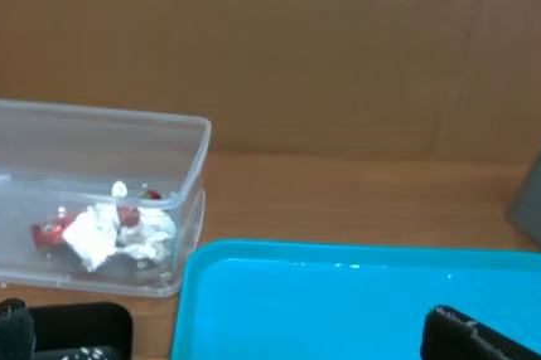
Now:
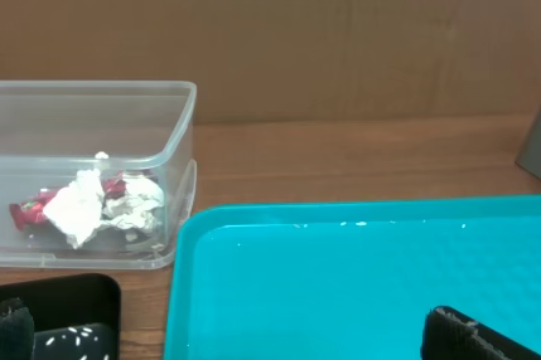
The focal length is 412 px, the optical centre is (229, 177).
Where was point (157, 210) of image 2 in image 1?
[167, 241]
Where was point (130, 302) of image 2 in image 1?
[139, 329]
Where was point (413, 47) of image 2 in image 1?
[417, 95]
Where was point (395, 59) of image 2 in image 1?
[399, 106]
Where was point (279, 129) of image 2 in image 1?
[285, 162]
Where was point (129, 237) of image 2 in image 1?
[140, 264]
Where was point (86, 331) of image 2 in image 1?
[97, 353]
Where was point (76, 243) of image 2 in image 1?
[90, 267]
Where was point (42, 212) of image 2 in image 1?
[61, 235]
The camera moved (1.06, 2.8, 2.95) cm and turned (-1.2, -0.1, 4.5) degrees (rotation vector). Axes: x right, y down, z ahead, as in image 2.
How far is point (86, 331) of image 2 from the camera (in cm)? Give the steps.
Same point in image 1: (97, 353)
Lens distortion: small
Without the rotation = (97, 353) rotated by (1.2, 0.1, -4.5) degrees = (113, 352)
Parallax in x = 113 - 86 = 27 px
Pixels from centre = 113 - 229 = -116 px
Depth = (focal length * move right - pixels from centre * move ahead) / parallax = (412 * 1.06 - (-116) * 2.95) / 27 = (436.72 - (-342.2)) / 27 = 778.92 / 27 = 28.8 cm
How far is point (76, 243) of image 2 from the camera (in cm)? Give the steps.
Same point in image 1: (90, 267)
Lens distortion: small
Without the rotation = (90, 267) rotated by (1.2, 0.1, -4.5) degrees = (99, 268)
Parallax in y = 268 - 243 = 25 px
Pixels from centre = 268 - 177 = 91 px
Depth = (focal length * move down - pixels from centre * move ahead) / parallax = (412 * 2.8 - 91 * 2.95) / 25 = (1153.6 - 268.45) / 25 = 885.15 / 25 = 35.4 cm
